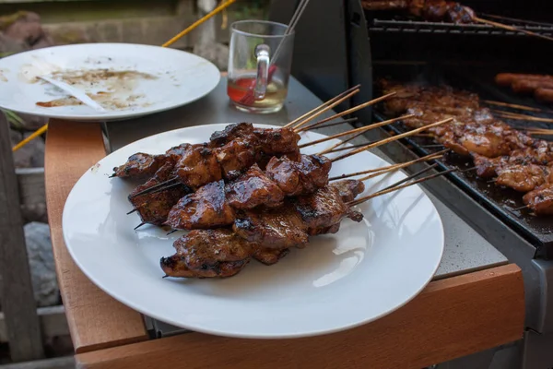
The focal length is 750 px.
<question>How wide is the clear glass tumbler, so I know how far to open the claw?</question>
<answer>about 0.070 m</answer>
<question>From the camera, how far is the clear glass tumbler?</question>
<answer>about 0.817 m</answer>
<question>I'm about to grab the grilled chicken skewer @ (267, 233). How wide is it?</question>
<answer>about 0.039 m</answer>
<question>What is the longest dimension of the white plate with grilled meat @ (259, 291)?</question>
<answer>about 0.277 m</answer>
